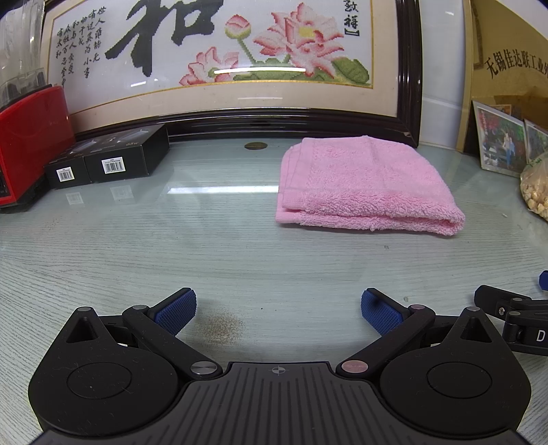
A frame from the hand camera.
Operator: Please report the distance between the lens and the point at 63,243. Report lengths in mm. Tell me briefly.
Robot: Close to 190 millimeters.
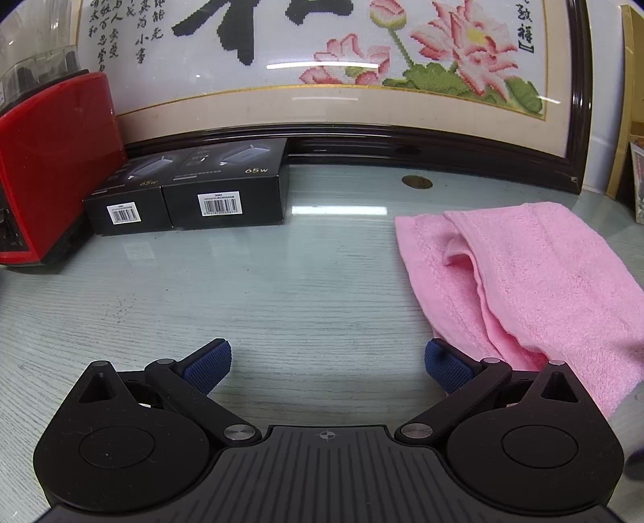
Operator: Please report the distance between the lens and the point at 232,405. Report lengths in mm. Tell me briefly.
Robot: Close to 130 millimeters.
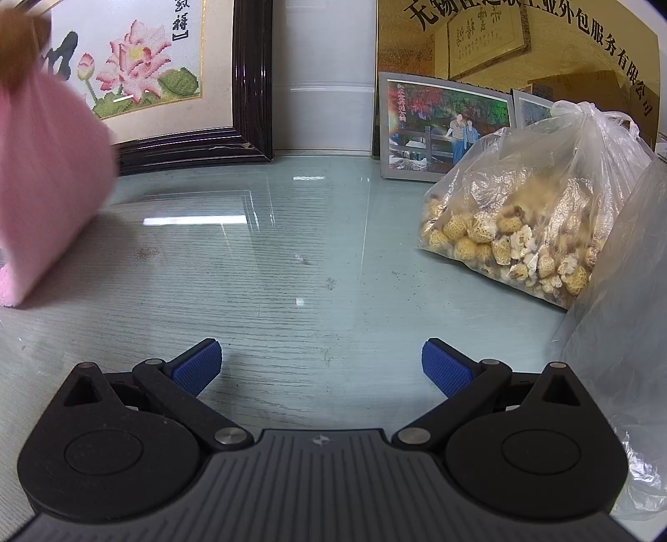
Operator: Please report the distance between the lens and the point at 391,316. Report lengths in mm. Tell me briefly.
Robot: Close to 180 millimeters.
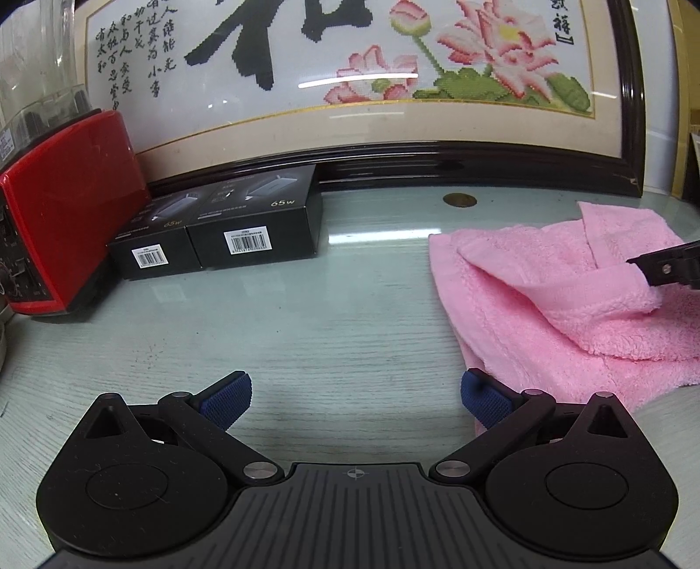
Operator: Please report the distance between the lens and the point at 329,69. Report lengths in mm. Tell me briefly.
Robot: Close to 275 millimeters.
